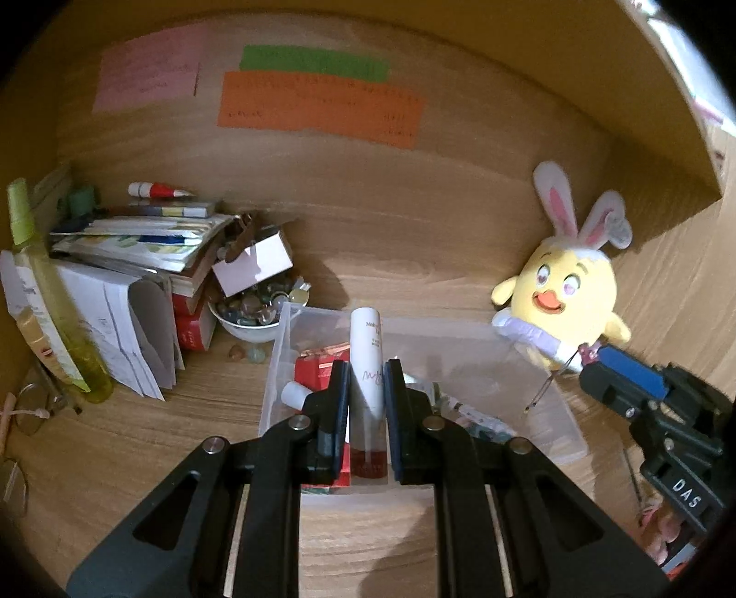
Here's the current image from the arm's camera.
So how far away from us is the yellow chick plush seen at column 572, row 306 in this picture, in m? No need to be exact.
0.27
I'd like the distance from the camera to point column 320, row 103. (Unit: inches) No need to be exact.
9
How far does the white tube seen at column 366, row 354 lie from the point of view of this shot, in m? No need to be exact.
0.12
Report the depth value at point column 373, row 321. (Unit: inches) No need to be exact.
5
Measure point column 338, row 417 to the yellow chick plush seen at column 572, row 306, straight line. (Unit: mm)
317
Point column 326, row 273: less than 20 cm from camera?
no
